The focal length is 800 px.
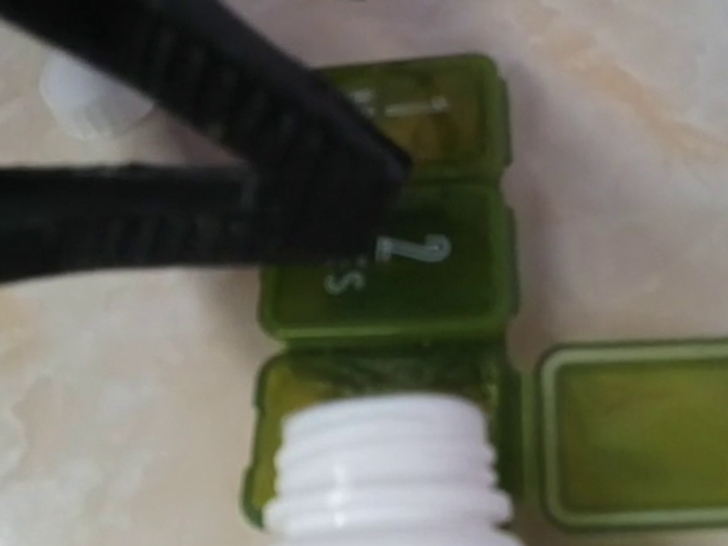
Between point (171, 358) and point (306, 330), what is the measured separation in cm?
4.4

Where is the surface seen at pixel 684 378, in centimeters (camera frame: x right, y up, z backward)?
(4.7, -1.6, -11.3)

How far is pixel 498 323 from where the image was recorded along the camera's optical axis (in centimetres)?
11.9

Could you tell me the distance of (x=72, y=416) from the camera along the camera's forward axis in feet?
0.505

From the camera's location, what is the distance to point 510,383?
0.117 metres

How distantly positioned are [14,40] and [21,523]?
0.145m

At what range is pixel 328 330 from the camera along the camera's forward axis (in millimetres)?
123

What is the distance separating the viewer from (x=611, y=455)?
0.109 metres

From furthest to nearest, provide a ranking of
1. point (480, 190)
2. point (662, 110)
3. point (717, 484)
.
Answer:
point (662, 110)
point (480, 190)
point (717, 484)

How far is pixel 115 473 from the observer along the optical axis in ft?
0.479

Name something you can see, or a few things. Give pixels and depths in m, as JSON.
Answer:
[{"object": "bottle", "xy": [389, 524], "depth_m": 0.081}]

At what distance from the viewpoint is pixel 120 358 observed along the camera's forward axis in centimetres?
15.8

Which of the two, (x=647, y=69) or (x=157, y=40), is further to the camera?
(x=647, y=69)

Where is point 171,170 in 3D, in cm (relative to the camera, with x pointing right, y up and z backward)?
(-2.2, 1.2, -9.1)

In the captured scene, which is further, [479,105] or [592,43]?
[592,43]

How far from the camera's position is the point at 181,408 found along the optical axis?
5.90 inches

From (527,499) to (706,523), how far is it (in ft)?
0.082
